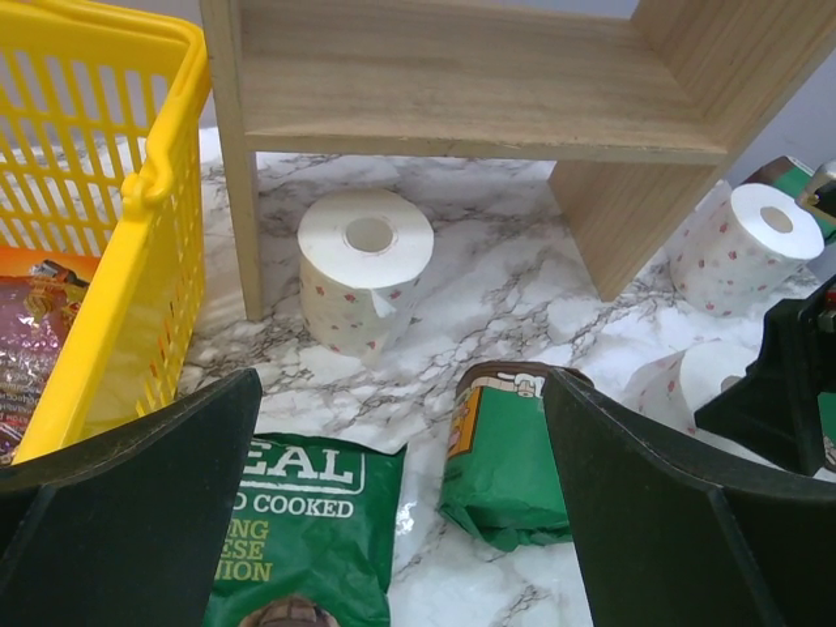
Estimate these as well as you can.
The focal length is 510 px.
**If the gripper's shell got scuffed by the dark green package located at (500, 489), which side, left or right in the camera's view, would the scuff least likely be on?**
left

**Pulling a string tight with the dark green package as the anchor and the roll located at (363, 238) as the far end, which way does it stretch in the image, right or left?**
left

